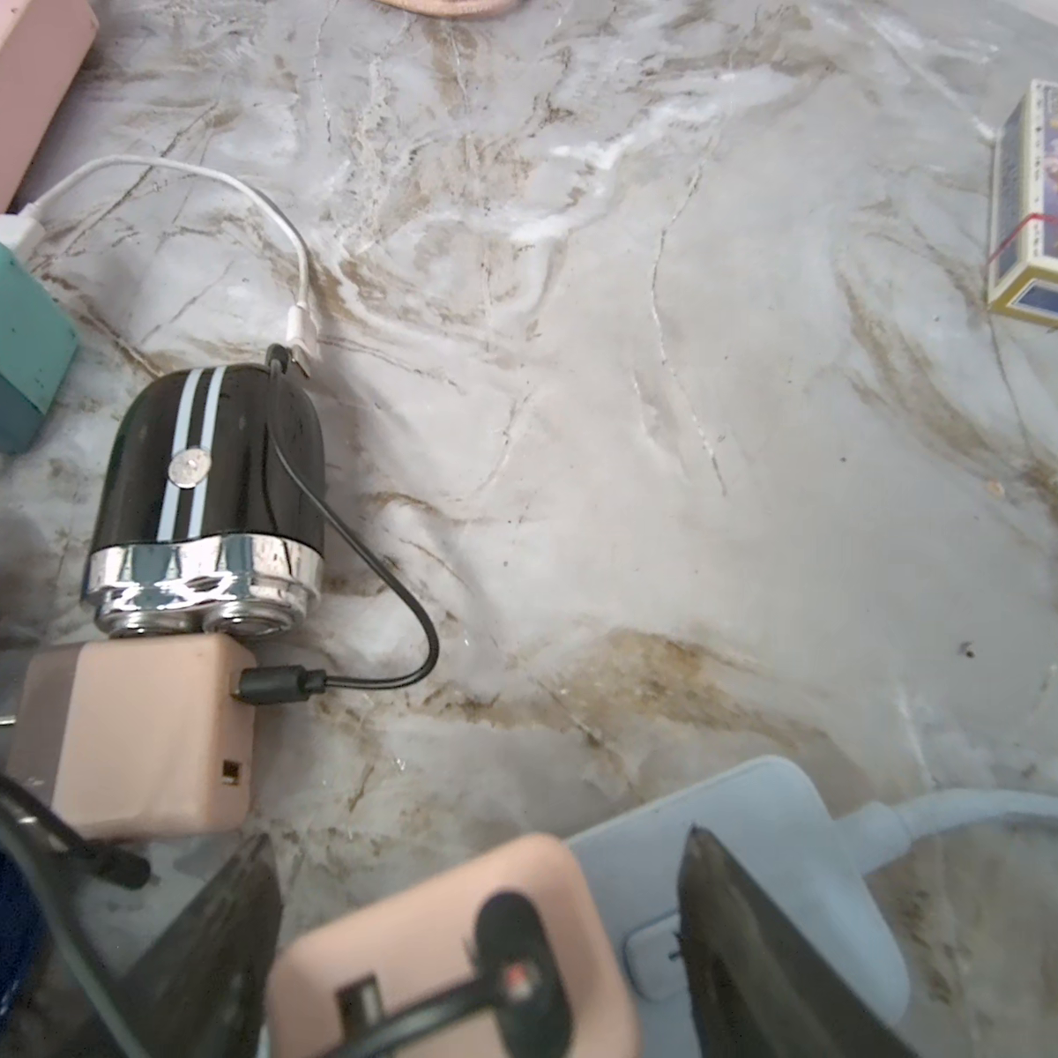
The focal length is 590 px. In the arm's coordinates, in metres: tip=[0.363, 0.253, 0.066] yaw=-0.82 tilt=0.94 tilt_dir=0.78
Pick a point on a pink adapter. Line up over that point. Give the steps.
Pink adapter: at (451, 953)
Where the gripper would land: (483, 863)
Offset right in the picture ~ -0.003 m
Offset up in the picture ~ -0.009 m
Picture right, in the arm's axes = (cos(yaw), sin(yaw)) = (cos(-0.82), sin(-0.82)) = (0.682, -0.731)
Picture up, in the arm's axes = (-sin(yaw), cos(yaw)) = (0.731, 0.682)
Move = offset right * picture right + offset up * picture up = -0.003 * (0.682, -0.731) + (-0.009) * (0.731, 0.682) = (-0.009, -0.004) m
Target = tip + move = (0.363, 0.253) + (-0.009, -0.004) = (0.354, 0.249) m
Distance to move = sqrt((-0.009)**2 + (-0.004)**2) = 0.010 m
Already lined up (within 0.02 m)? 0.010 < 0.02, so yes
